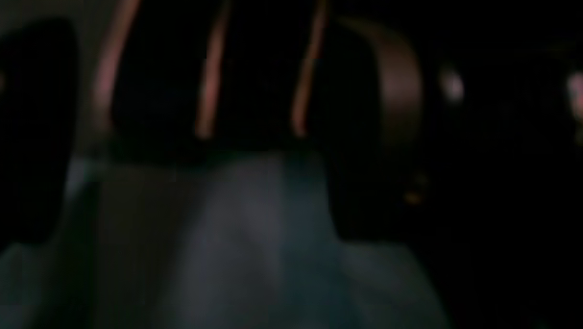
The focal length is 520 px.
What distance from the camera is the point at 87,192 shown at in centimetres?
15.5

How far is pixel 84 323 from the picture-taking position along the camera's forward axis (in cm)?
16.0

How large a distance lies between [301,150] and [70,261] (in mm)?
79

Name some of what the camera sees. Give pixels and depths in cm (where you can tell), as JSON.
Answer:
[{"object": "bunched striped hem", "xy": [215, 67]}, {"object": "table cloth", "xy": [206, 289], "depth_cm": 15.9}]

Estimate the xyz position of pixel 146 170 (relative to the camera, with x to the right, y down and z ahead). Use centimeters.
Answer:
(-4.4, 0.2, 15.3)

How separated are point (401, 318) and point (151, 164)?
84mm

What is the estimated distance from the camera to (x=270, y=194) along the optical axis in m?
0.154

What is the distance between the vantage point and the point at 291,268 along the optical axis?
0.157 meters

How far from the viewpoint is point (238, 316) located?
0.160 m

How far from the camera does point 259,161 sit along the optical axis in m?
0.152

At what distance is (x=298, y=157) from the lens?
15.2 cm

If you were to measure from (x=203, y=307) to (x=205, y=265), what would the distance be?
13 millimetres

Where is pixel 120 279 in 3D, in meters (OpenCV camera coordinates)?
(-0.053, 0.035, 0.158)

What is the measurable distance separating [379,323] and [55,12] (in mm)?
132

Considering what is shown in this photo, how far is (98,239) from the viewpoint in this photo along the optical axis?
0.514ft
